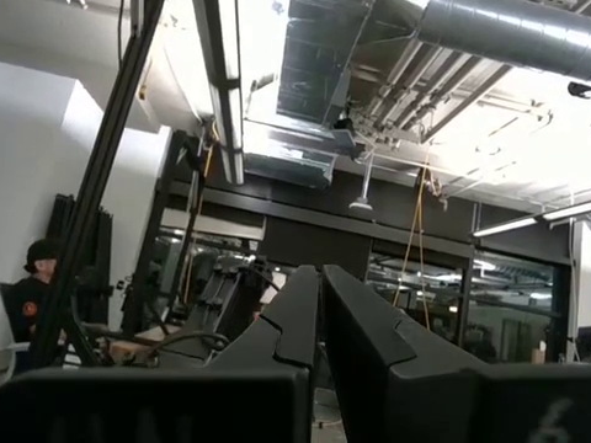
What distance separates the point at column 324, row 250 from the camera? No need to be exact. 5.1 meters
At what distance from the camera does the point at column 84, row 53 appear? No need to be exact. 3.6 meters
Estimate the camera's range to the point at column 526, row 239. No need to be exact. 5.0 meters
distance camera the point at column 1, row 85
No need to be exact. 3.9 meters
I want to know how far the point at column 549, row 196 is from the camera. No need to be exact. 4.5 meters
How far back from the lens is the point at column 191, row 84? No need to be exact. 3.9 meters
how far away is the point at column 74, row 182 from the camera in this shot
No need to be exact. 4.2 meters
